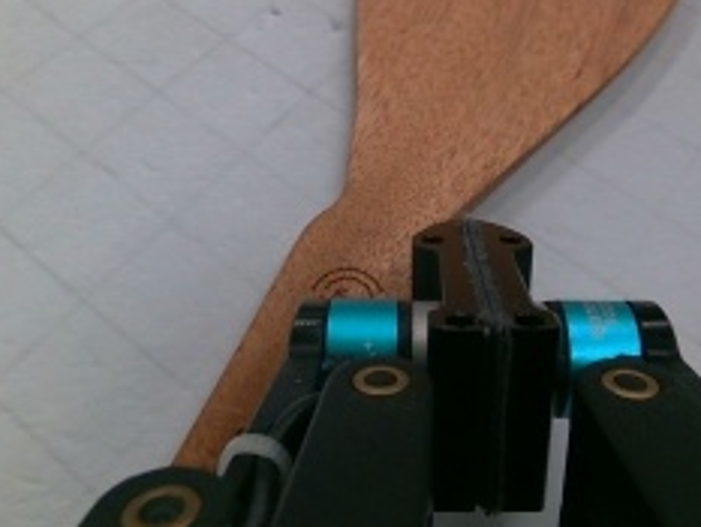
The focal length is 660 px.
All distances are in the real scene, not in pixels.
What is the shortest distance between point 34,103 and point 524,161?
0.097 m

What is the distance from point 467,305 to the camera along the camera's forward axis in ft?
0.246

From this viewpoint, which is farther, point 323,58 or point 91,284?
point 323,58

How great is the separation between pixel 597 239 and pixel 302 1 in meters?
0.085

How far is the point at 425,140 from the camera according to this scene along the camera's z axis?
118 millimetres

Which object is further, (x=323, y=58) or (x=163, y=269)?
(x=323, y=58)

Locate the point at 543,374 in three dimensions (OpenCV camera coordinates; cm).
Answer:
(2.1, 1.2, 7.0)

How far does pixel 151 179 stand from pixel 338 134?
0.120 ft

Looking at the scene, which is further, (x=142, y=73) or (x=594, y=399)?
(x=142, y=73)

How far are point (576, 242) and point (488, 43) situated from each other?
46 mm

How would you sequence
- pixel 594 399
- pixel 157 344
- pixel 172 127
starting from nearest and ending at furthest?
pixel 594 399, pixel 157 344, pixel 172 127

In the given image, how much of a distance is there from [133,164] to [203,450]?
0.060m

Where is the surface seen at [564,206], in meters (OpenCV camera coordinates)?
(0.042, -0.011, 0.124)

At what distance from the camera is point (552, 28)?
0.446 feet

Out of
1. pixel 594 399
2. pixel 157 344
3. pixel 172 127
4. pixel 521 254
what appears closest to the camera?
pixel 594 399

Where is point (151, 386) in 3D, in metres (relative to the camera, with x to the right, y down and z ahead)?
(-0.031, 0.020, 0.108)

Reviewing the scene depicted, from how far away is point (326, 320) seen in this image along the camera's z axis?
0.081 metres

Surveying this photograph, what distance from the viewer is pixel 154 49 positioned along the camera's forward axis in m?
0.141

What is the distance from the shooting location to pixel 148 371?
0.109m

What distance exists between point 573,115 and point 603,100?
10 mm

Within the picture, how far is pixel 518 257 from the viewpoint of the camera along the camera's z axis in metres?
0.087

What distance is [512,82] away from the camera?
0.416 feet

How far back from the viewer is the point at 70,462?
10.2 cm
